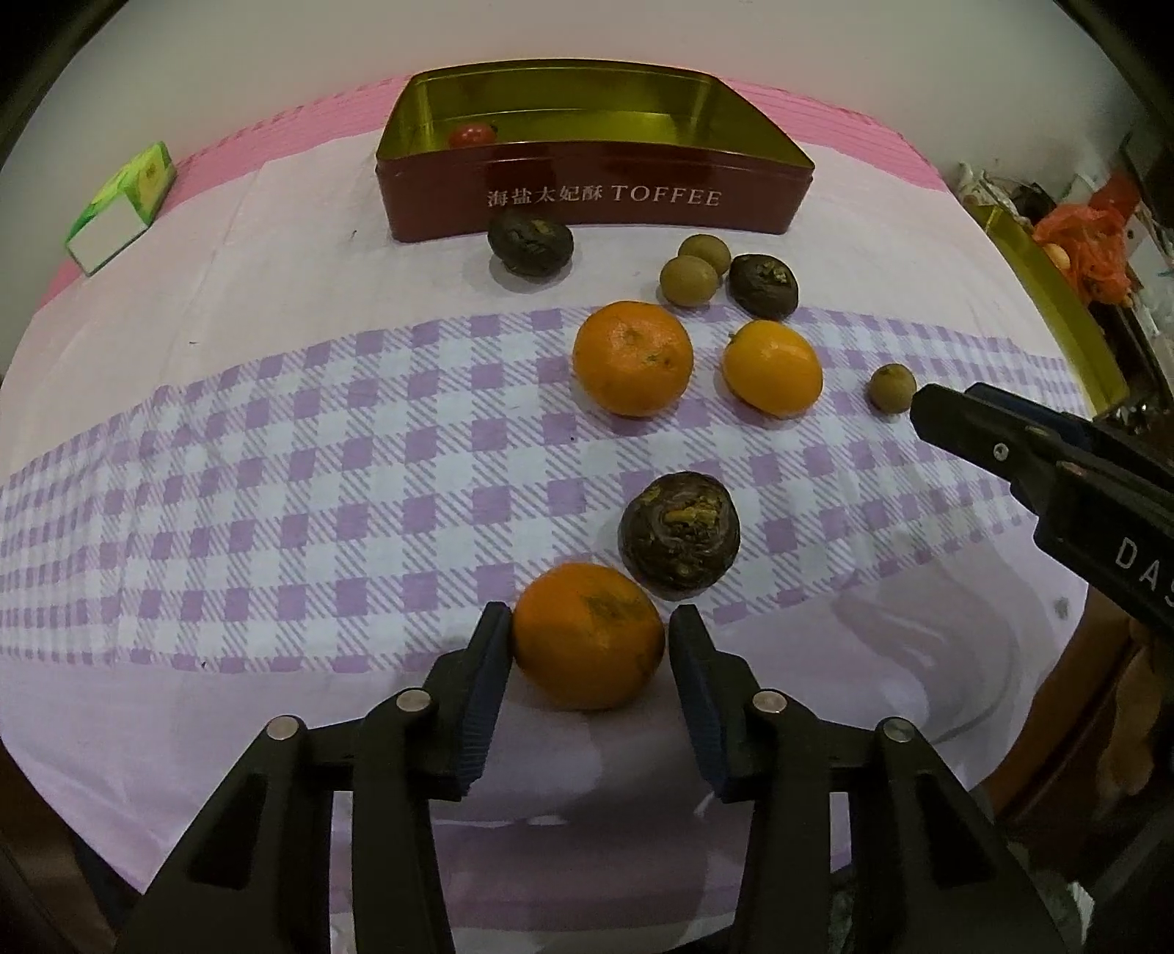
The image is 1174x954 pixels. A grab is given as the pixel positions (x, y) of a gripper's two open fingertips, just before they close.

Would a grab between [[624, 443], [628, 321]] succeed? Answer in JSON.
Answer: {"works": true}

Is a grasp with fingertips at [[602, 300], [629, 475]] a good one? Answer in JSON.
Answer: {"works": true}

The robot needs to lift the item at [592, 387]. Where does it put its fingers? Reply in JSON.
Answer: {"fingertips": [[545, 354], [709, 402]]}

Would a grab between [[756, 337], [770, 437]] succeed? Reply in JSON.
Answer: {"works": true}

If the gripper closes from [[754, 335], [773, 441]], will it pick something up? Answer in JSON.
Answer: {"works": true}

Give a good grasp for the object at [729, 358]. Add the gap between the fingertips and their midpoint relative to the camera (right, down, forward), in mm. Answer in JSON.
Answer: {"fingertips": [[751, 313], [755, 467]], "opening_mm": 78, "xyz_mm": [68, -47, 170]}

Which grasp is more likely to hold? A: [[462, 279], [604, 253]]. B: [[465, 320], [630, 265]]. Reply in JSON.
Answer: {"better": "A", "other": "slips"}

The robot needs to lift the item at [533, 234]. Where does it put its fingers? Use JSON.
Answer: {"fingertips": [[468, 269], [593, 250]]}

